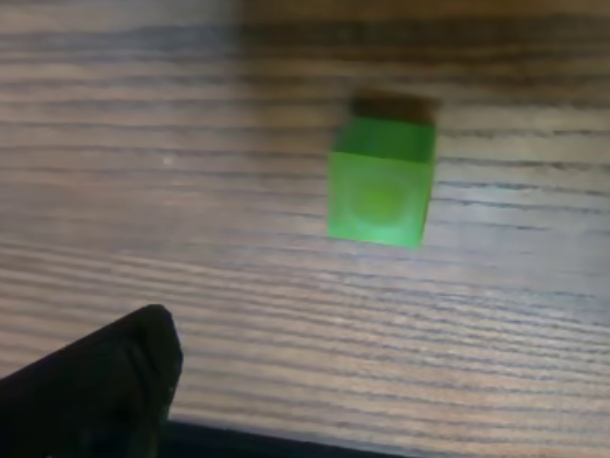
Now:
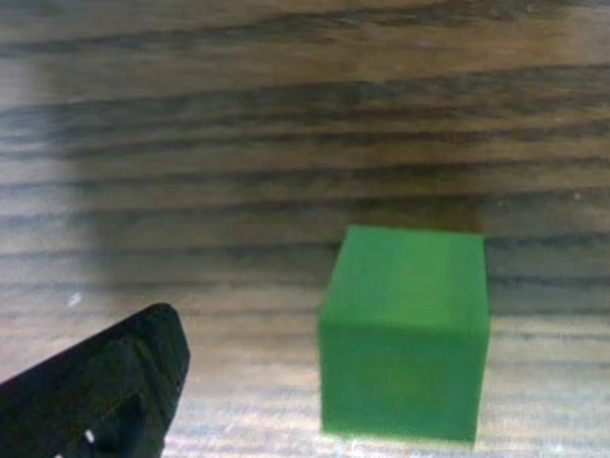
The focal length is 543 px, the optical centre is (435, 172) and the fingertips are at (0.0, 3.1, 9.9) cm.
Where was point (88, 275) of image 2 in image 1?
[179, 144]
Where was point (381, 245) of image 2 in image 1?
[371, 128]
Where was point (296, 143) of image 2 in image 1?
[321, 59]
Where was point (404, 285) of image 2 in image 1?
[383, 144]
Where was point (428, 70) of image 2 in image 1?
[406, 17]
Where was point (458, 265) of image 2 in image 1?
[418, 138]
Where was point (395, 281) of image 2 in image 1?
[378, 142]
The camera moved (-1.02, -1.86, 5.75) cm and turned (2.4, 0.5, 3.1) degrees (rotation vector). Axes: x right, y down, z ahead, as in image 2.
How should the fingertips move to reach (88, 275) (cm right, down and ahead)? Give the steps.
Match in image 1: (179, 144)
Lens distortion: small
Without the rotation = (179, 144) rotated by (-2.4, -0.5, -3.1) degrees = (173, 181)
Parallax in y = 181 - 275 = -94 px
Pixels from centre = 181 - 172 = 9 px
Depth = (focal length * move down - pixels from centre * move ahead) / parallax = (543 * (-1.86) - 9 * 5.75) / (-94) = (-1009.98 - 51.75) / (-94) = -1061.73 / (-94) = 11.3 cm
Right of the camera = (x - centre x) * depth / focal length = (88 - 435) * 11.3 / 543 = -7.2 cm
Down from the camera = (y - centre y) * depth / focal length = (275 - 172) * 11.3 / 543 = 2.1 cm
From the fingertips = (right, down, depth) - fingertips = (-7.2, 2.1, 11.3) - (0.0, 3.1, 9.9) = (-7.2, -1.0, 1.4) cm
Between the fingers? no
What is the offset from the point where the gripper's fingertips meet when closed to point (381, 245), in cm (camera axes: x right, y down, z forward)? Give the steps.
Match in image 1: (371, 128)
Lens distortion: small
Without the rotation = (371, 128) rotated by (-2.4, -0.5, -3.1) degrees = (365, 154)
Parallax in y = 154 - 245 = -91 px
Pixels from centre = 154 - 172 = -18 px
Depth = (focal length * move down - pixels from centre * move ahead) / parallax = (543 * (-1.86) - (-18) * 5.75) / (-91) = (-1009.98 - (-103.5)) / (-91) = -906.48 / (-91) = 10.0 cm
Right of the camera = (x - centre x) * depth / focal length = (381 - 435) * 10.0 / 543 = -1.0 cm
Down from the camera = (y - centre y) * depth / focal length = (245 - 172) * 10.0 / 543 = 1.3 cm
From the fingertips = (right, down, depth) - fingertips = (-1.0, 1.3, 10.0) - (0.0, 3.1, 9.9) = (-1.0, -1.8, 0.1) cm
Between the fingers? maybe
